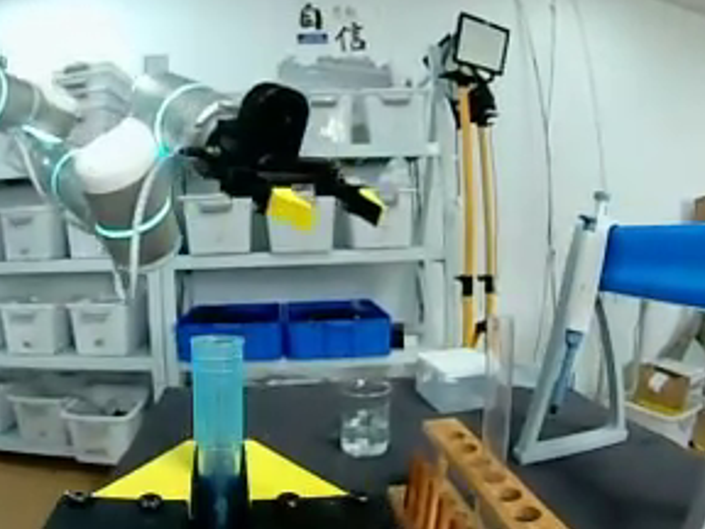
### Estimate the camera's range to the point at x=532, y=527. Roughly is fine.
1 foot

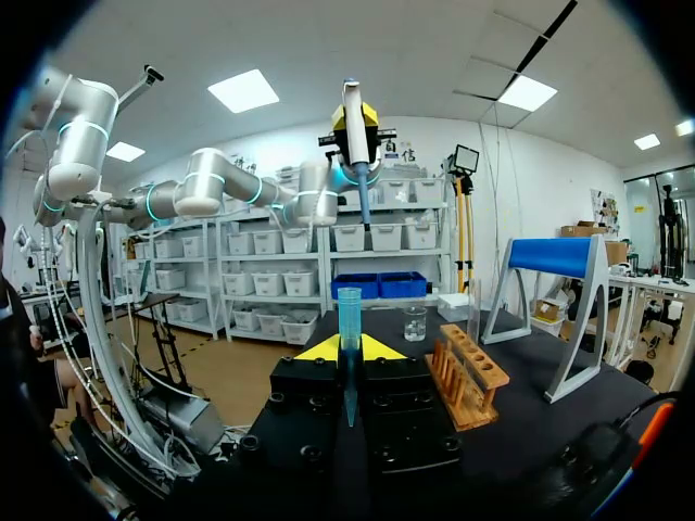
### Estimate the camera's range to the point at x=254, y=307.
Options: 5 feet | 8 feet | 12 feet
8 feet

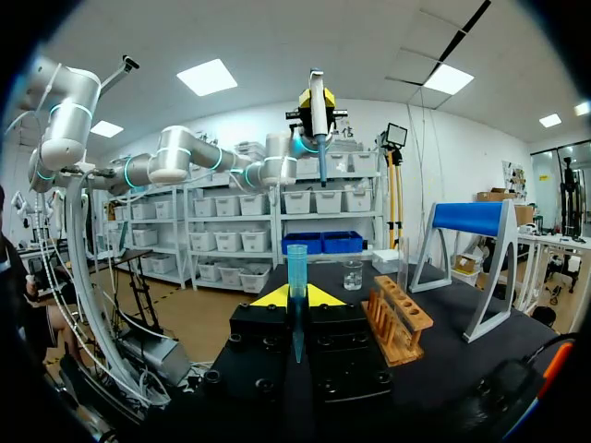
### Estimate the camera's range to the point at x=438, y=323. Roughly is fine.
1 foot

